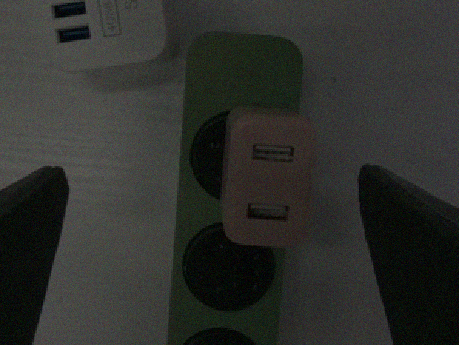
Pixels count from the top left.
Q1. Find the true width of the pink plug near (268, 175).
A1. approx. 0.027 metres

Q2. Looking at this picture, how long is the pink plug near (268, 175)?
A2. approx. 0.042 metres

